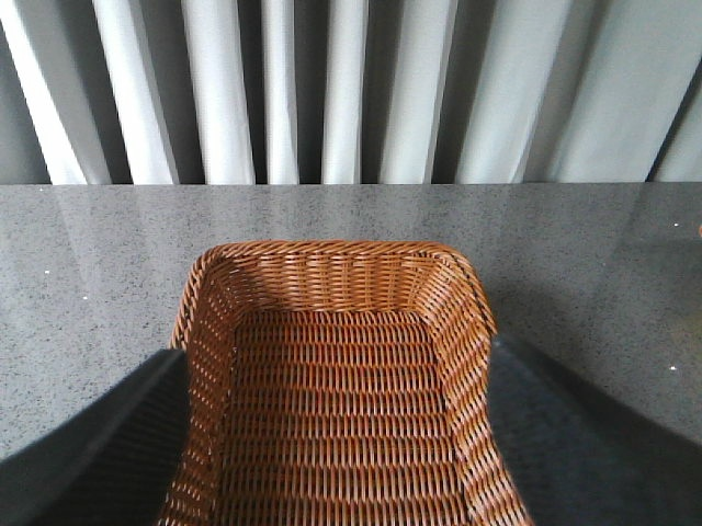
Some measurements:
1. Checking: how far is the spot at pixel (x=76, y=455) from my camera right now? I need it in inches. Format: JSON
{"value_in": 2.8}
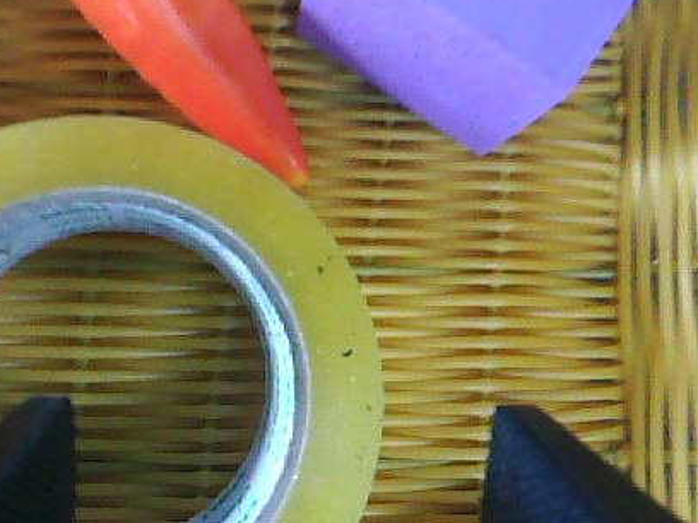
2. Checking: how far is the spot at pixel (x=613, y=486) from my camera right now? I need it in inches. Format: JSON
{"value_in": 3.4}
